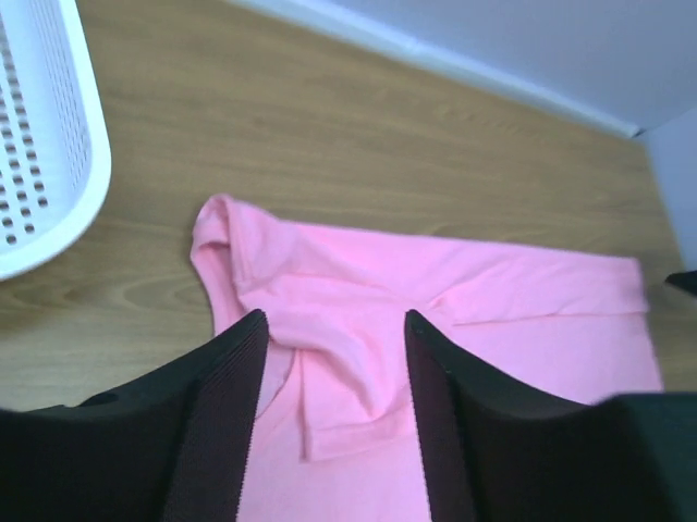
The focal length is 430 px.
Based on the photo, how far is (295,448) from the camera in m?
0.32

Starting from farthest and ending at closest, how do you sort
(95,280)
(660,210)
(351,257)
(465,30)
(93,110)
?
(660,210) → (465,30) → (351,257) → (95,280) → (93,110)

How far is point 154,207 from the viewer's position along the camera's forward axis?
1.081 ft

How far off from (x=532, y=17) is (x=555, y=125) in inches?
6.86

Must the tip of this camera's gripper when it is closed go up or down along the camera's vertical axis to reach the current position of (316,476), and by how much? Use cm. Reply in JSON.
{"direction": "down", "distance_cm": 14.5}

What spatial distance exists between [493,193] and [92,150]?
0.44m

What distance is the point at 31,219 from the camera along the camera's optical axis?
11.16 inches

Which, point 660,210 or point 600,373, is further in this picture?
point 660,210

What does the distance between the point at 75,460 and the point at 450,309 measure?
39.7 centimetres

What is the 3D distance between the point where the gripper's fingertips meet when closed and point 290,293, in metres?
0.21

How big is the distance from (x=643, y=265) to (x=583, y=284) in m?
0.18

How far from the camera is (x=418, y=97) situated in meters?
0.52

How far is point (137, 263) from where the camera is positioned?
0.31 metres

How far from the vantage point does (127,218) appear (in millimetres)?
318

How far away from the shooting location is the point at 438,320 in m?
0.42

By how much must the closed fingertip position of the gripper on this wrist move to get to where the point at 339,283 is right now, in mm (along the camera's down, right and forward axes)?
(-2, -5, 230)

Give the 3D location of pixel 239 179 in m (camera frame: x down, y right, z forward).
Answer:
(-0.076, -0.098, 0.371)

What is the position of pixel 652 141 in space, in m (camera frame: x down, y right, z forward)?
(-0.243, 0.583, 0.815)

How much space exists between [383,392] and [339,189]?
19.6 centimetres

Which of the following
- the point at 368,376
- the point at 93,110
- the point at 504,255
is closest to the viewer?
the point at 93,110

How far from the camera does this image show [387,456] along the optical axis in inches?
14.09

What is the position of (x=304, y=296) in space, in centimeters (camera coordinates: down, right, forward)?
(2.4, -4.0, 35.9)

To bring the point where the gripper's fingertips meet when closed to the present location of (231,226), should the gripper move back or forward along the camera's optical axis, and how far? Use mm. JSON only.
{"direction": "forward", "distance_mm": 182}

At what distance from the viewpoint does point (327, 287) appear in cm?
37.2

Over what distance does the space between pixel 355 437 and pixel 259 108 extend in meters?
0.31

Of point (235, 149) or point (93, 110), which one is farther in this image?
point (235, 149)
